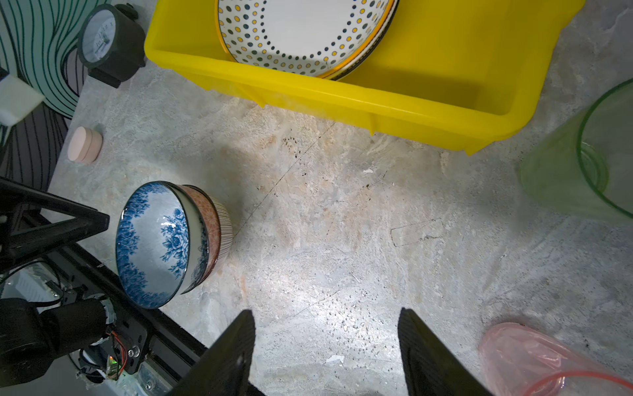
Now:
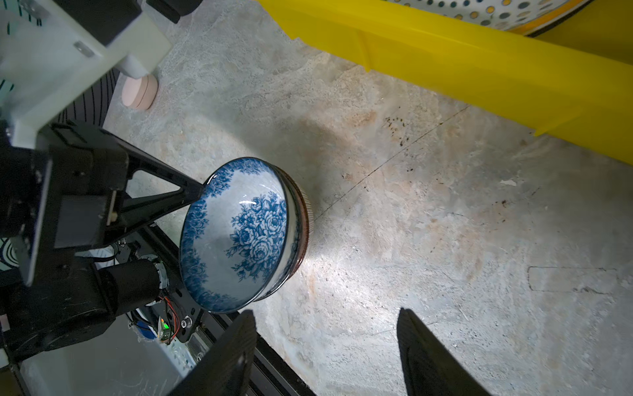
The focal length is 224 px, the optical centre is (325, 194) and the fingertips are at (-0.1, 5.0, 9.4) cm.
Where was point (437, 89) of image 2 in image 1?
[313, 113]
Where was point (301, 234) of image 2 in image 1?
[209, 234]
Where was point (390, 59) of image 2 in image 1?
[275, 98]
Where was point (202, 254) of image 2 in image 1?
[140, 265]
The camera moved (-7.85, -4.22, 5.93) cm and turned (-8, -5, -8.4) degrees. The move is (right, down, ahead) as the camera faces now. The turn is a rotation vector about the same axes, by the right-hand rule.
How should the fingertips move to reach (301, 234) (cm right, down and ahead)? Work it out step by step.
Same point in image 1: (209, 234)
Lens distortion: small
Corrected for the turn = (209, 234) rotated by (8, 5, 8.4) degrees = (232, 186)
Parallax in x = 232 - 301 = -69 px
Pixels from centre = 232 - 325 = -93 px
Depth = (focal length * move right - pixels from centre * move ahead) / parallax = (224 * (-7.85) - (-93) * 5.93) / (-69) = (-1758.4 - (-551.49)) / (-69) = -1206.91 / (-69) = 17.5 cm
Right of the camera ~ -1.9 cm
Down from the camera ~ 2.9 cm
Offset = (right, down, depth) - fingertips = (-1.9, 2.9, 17.5) - (-0.1, 5.0, 9.4) = (-1.8, -2.1, 8.1) cm
Between the fingers? no
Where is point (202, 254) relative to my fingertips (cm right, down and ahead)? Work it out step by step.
Same point in image 1: (140, 265)
Lens distortion: small
Corrected for the turn = (140, 265) rotated by (8, 5, 8.4) degrees = (169, 205)
Parallax in y = 205 - 254 = -49 px
Pixels from centre = 205 - 194 = 11 px
Depth = (focal length * move down - pixels from centre * move ahead) / parallax = (224 * (-4.22) - 11 * 5.93) / (-49) = (-945.28 - 65.23) / (-49) = -1010.51 / (-49) = 20.6 cm
Right of the camera ~ -11.3 cm
Down from the camera ~ 5.2 cm
Offset = (right, down, depth) - fingertips = (-11.3, 5.2, 20.6) - (-0.1, 5.0, 9.4) = (-11.2, 0.2, 11.2) cm
Between the fingers? no
